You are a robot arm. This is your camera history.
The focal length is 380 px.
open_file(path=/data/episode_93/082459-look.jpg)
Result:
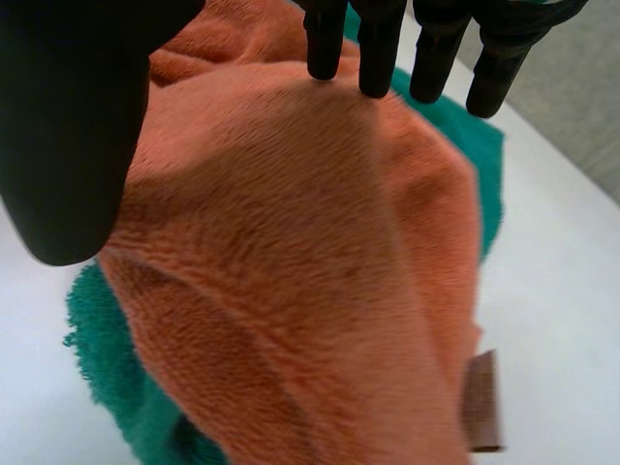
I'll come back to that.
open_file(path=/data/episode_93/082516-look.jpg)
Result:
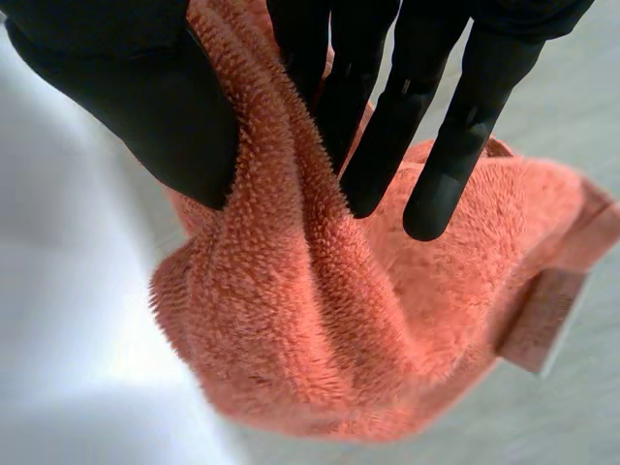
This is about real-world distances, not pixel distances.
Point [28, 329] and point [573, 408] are 641 millimetres apart.
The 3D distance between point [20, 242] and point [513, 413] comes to 626 millimetres.
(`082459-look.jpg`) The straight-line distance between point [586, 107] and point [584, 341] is 433 millimetres.
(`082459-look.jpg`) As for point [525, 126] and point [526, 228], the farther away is point [525, 126].
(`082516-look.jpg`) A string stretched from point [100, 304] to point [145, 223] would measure 253 millimetres.
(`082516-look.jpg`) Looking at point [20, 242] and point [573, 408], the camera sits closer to point [20, 242].
